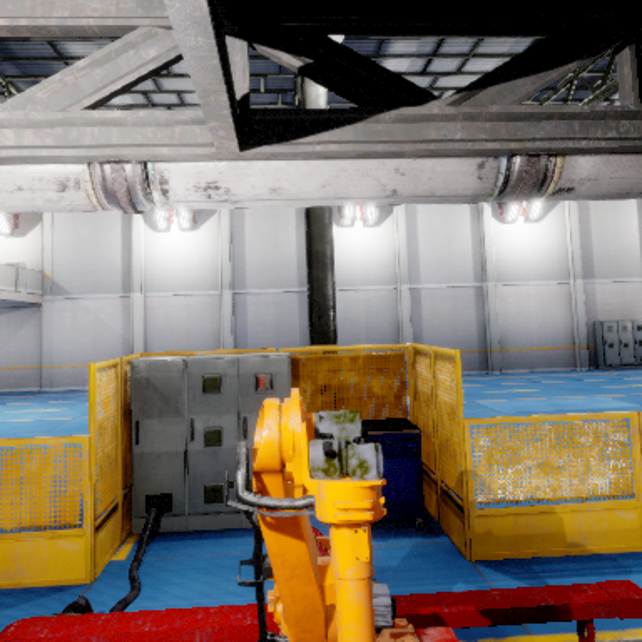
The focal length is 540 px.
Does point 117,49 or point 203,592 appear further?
point 203,592

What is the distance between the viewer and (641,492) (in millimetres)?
6209

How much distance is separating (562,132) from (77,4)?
2336mm

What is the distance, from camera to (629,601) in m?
3.99

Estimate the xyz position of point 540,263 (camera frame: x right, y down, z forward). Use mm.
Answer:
(10168, -2771, 25047)

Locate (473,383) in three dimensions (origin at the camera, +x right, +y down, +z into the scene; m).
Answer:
(5.92, 2.35, 21.31)

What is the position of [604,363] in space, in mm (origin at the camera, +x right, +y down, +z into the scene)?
(12666, 1804, 24656)

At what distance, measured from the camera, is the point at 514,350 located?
24937 millimetres

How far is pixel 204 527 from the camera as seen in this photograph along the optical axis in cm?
706

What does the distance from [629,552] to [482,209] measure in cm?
2037

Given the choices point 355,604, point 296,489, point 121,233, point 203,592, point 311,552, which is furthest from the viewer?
point 121,233

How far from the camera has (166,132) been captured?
7.71ft

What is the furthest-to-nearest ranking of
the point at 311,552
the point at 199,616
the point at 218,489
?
the point at 218,489 → the point at 199,616 → the point at 311,552

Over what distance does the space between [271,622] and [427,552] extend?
2.97 m

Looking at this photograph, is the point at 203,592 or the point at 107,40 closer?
the point at 203,592

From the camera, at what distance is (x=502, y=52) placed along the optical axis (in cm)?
1307

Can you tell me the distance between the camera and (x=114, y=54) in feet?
7.61

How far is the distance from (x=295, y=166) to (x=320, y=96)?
6981 millimetres

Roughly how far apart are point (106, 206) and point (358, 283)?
71.9ft

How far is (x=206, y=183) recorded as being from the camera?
2517 mm

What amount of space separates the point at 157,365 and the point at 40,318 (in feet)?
62.9

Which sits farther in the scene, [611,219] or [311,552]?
[611,219]

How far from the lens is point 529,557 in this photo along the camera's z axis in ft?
20.0
